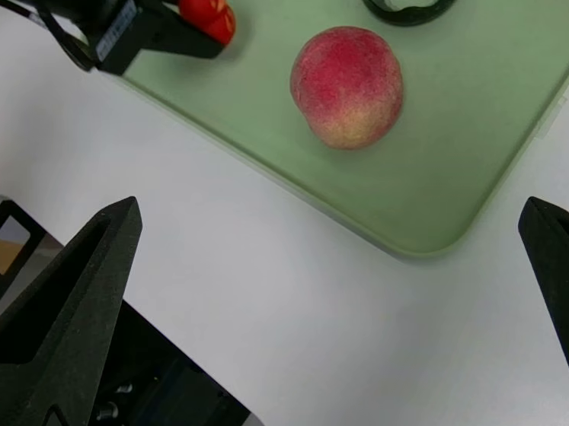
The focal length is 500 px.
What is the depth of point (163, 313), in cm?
37.2
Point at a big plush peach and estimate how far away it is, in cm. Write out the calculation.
Pixel: (344, 82)
Edges: (318, 34), (380, 138)
Size in pixels = √((380 − 318)² + (138 − 34)²) = 121 px
True size ≈ 7.5 cm
Depth = focal length × true size ÷ size in pixels = 500 × 7.5 ÷ 121 = 31.0 cm
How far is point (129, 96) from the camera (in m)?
0.43
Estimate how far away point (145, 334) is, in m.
0.49
